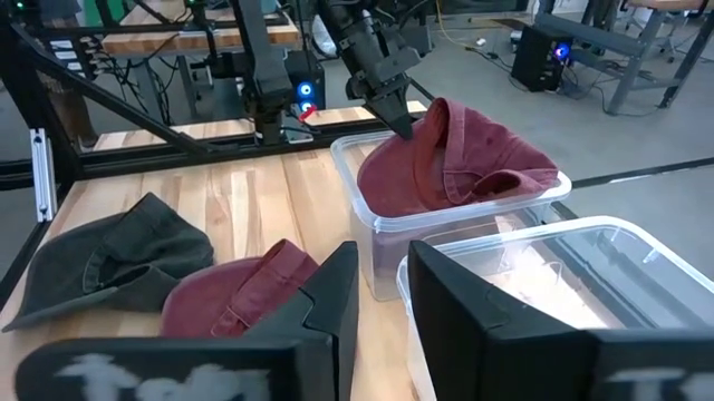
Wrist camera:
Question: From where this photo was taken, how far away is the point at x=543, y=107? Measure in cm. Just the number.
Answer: 326.3

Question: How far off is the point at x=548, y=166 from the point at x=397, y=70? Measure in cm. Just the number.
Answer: 21.8

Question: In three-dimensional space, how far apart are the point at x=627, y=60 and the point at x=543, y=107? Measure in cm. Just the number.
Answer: 90.3

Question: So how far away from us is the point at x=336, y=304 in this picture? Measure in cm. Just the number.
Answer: 6.8

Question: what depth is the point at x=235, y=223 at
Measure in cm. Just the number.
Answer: 57.4

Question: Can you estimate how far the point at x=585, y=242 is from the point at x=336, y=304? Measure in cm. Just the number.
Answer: 39.2

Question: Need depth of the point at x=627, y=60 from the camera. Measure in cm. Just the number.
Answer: 329.0

